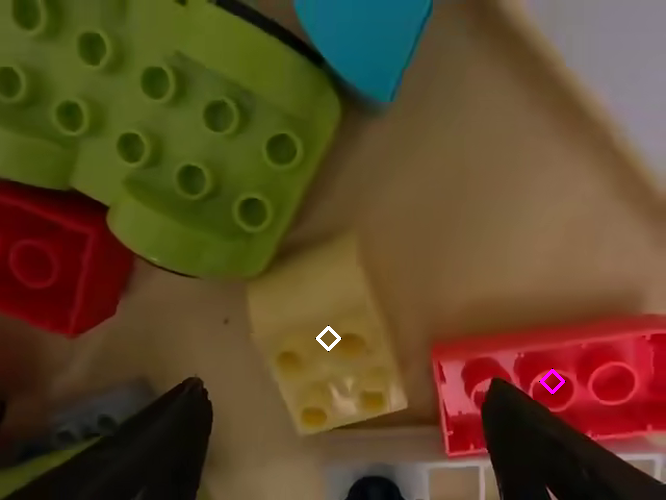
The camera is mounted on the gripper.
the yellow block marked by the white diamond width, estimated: 1.4 in
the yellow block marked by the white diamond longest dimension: 2.0 in
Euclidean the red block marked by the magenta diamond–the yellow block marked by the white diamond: 2.5 in
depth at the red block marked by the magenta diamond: 4.4 in
